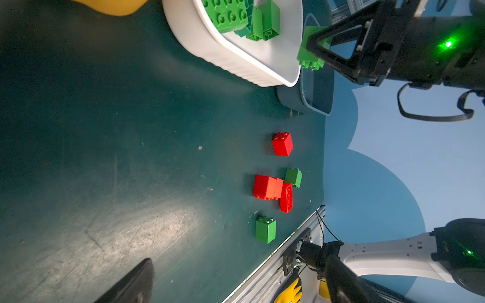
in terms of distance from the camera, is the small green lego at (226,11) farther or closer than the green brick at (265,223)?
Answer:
Closer
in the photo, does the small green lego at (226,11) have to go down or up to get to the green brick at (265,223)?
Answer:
Down
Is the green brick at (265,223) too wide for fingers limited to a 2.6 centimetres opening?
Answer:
Yes
